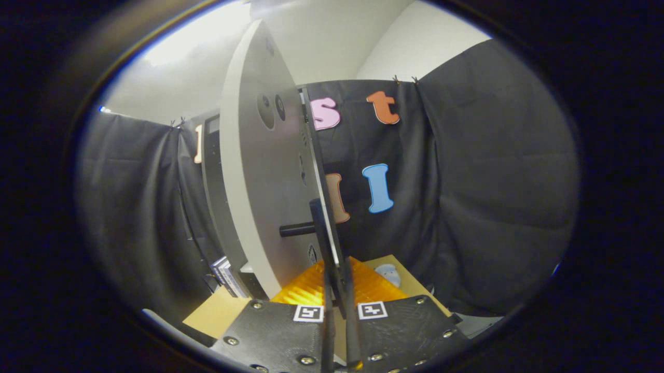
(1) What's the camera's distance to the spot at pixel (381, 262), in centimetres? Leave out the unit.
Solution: 96.3
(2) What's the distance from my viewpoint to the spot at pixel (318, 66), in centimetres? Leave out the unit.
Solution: 179.7
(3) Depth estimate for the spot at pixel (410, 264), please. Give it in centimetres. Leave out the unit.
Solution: 105.3
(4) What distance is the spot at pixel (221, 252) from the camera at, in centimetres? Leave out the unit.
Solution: 85.5
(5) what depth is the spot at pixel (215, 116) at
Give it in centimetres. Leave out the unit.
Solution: 40.9
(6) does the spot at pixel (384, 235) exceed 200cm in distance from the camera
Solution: no
